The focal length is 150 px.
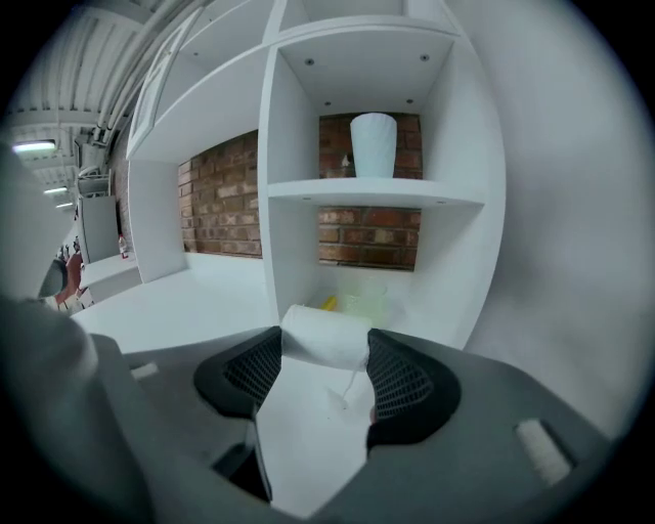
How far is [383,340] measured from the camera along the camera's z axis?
7.3 cm

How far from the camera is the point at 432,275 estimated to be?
270mm

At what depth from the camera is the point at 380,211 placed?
0.447 meters

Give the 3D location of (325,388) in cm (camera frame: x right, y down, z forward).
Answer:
(-0.4, 17.9, 17.6)

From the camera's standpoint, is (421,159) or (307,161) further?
(421,159)

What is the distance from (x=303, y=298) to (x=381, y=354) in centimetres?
26.2

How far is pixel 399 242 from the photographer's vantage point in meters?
0.458

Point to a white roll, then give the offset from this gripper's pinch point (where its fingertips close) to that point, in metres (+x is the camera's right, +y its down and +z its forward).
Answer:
(325, 333), offset (0.005, -0.006, -0.015)

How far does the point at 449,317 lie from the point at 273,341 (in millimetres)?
248

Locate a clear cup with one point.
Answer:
(361,302)

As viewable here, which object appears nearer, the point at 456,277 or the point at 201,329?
the point at 456,277

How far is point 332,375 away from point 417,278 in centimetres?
29.1

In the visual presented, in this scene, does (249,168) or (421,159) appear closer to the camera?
(421,159)

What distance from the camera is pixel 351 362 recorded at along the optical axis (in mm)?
84

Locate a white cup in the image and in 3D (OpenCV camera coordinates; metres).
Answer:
(374, 142), at (0.069, -0.177, 0.200)

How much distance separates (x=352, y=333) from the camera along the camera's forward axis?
0.089 m

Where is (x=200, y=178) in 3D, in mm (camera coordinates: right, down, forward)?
(-601, -373, 552)

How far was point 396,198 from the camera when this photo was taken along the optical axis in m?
0.177

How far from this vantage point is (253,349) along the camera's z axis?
0.199 ft

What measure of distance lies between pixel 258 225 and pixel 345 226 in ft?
1.061
